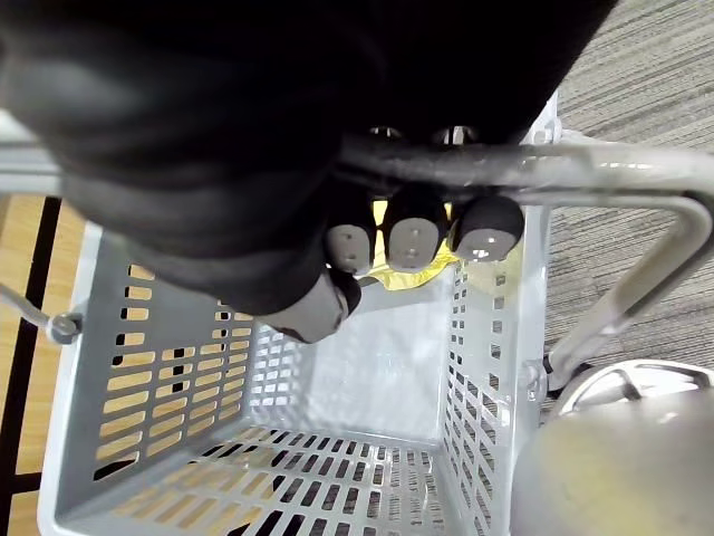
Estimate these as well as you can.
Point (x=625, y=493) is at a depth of 106 millimeters.
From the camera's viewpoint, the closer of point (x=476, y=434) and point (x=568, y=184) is point (x=568, y=184).
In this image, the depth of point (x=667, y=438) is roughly 122 millimeters.
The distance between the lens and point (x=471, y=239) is 78 millimeters.
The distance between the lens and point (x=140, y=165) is 45 millimeters.
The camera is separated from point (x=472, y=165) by 70 millimeters.
